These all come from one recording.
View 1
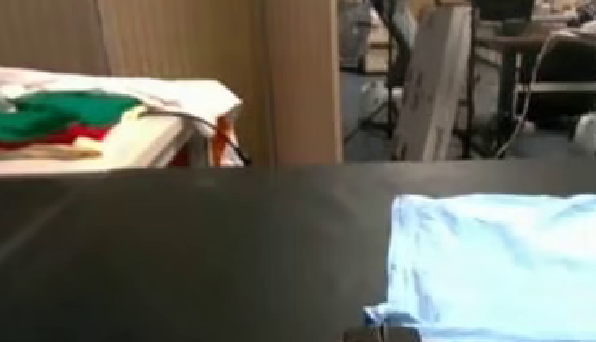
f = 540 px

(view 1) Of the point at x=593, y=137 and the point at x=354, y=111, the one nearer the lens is the point at x=593, y=137.
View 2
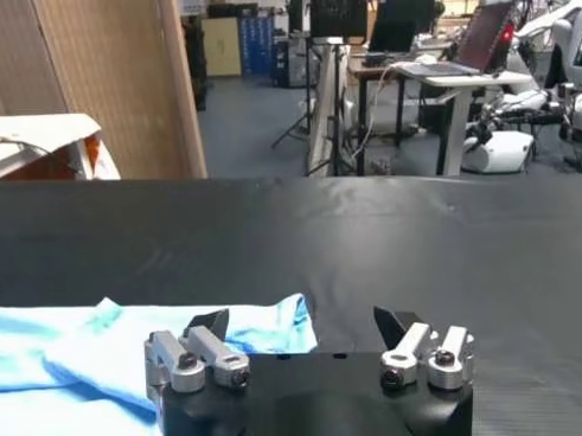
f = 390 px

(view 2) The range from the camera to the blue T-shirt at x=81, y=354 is 0.29 metres.
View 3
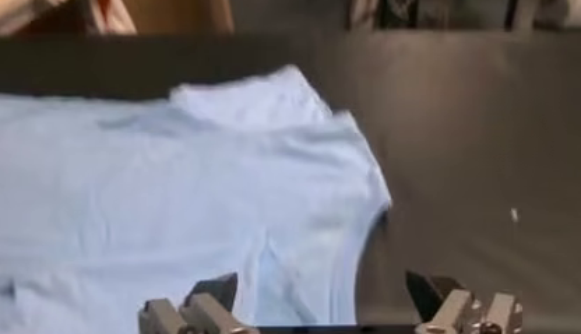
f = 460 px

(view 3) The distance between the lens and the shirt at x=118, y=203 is 0.41 metres.
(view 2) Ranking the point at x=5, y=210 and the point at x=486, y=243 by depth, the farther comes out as the point at x=5, y=210.
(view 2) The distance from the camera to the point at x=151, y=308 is 0.35 metres.
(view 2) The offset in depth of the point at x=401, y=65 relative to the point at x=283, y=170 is -1.16 metres.
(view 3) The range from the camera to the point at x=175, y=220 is 0.39 metres.
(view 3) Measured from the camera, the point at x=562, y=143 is 0.44 metres away.
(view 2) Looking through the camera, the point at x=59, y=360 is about 0.28 metres away.
